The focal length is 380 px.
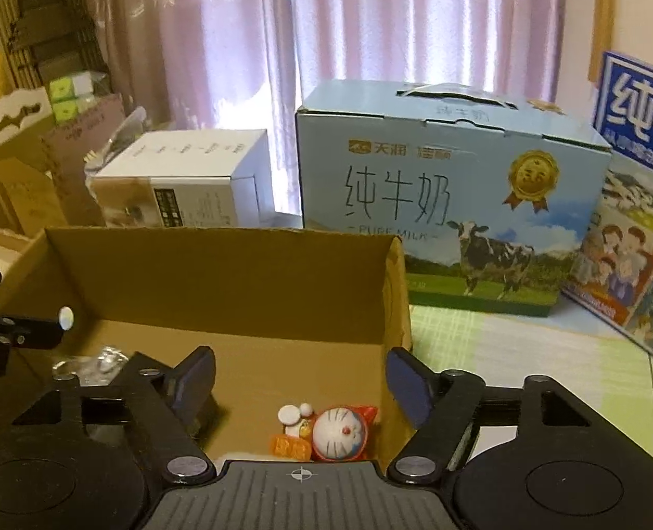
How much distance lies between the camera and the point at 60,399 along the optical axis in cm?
7.0

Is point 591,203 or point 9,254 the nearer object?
point 591,203

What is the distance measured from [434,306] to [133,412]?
14.20 inches

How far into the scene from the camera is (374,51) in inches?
43.36

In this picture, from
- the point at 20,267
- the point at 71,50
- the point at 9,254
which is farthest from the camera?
the point at 71,50

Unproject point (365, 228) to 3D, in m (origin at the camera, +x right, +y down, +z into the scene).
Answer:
(0.035, -0.033, 0.352)

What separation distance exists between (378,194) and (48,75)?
164.7cm

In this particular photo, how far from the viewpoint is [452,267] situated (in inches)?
14.14

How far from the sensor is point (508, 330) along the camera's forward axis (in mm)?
368

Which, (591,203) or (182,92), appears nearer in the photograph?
(591,203)

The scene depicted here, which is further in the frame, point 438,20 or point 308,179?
point 438,20

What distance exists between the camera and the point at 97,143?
0.993 metres

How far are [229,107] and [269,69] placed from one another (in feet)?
0.792

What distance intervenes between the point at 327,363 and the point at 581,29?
940 millimetres

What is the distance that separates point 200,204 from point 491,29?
103.7cm

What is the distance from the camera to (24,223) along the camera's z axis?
957 millimetres

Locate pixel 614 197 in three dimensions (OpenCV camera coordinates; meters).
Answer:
(0.287, -0.065, 0.305)

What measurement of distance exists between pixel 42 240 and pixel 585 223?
0.504m

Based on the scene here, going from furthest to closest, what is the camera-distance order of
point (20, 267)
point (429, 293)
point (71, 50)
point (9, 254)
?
point (71, 50), point (9, 254), point (429, 293), point (20, 267)

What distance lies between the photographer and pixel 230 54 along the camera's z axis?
1229mm

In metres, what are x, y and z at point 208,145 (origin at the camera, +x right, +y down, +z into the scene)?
(-0.132, -0.135, 0.414)

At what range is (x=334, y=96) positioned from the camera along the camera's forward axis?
0.321 m

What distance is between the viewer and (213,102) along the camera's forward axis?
4.481 ft
